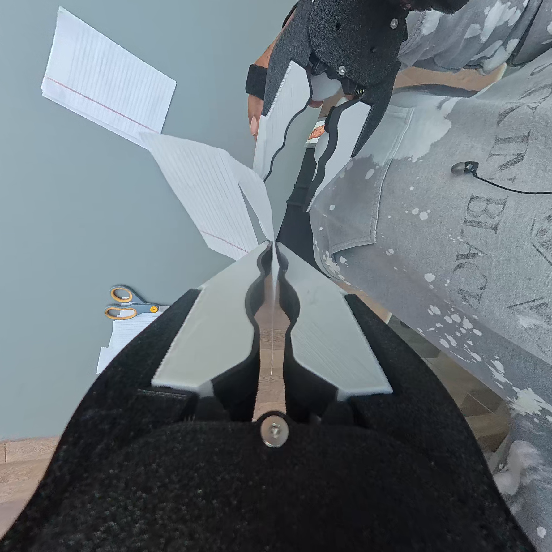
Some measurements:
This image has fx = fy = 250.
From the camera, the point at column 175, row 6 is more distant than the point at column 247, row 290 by 33.0 cm.
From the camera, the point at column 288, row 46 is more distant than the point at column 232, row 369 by 10.6 cm.
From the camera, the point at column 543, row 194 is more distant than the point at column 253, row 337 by 15.6 cm.
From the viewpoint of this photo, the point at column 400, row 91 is 39.9 cm away.
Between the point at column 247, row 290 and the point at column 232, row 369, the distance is 3.6 cm.
